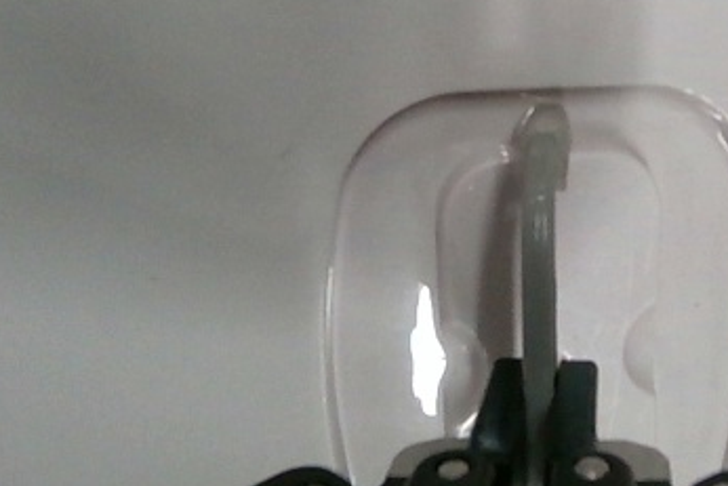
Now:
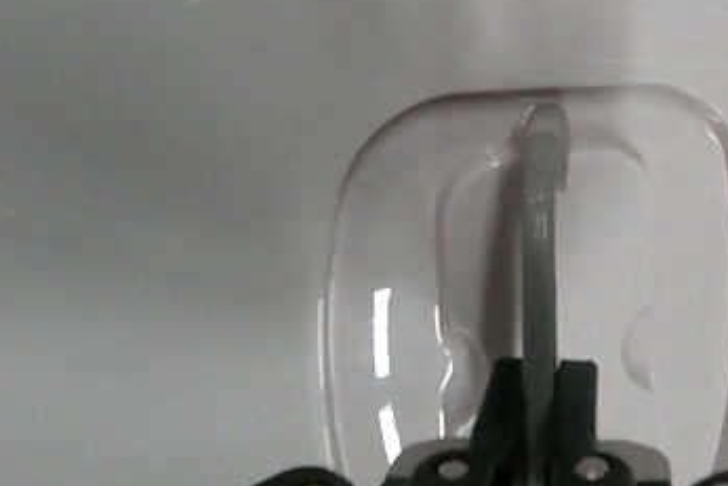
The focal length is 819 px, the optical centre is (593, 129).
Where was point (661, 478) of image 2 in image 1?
on the gripper
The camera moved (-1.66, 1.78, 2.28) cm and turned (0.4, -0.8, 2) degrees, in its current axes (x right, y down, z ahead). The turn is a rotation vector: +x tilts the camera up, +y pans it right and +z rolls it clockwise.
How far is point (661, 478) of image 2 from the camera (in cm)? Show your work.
In image 1: it moves with the camera, so can't triangulate
Estimated depth ≈ 12.6 cm
